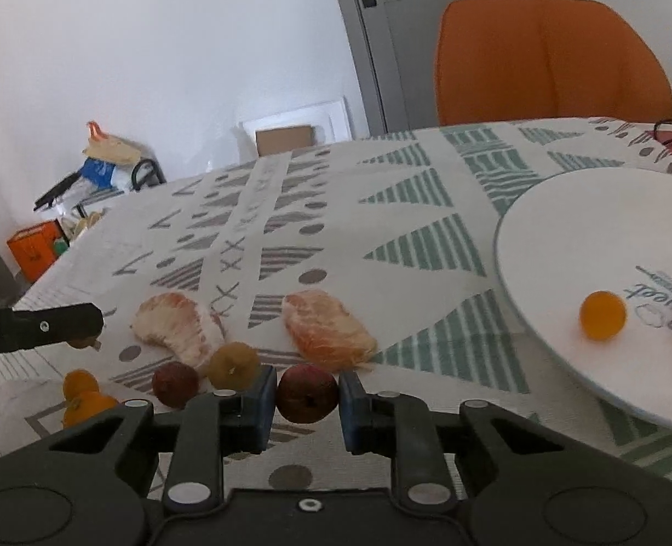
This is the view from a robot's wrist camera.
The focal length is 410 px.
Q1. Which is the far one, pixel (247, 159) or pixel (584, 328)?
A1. pixel (247, 159)

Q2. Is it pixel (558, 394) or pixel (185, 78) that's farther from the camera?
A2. pixel (185, 78)

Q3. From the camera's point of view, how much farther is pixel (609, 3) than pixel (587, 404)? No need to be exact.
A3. 711 mm

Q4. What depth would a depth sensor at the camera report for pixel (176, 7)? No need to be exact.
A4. 1361 mm

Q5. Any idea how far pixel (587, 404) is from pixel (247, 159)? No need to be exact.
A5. 1611 mm

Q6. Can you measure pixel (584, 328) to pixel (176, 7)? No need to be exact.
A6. 1824 mm

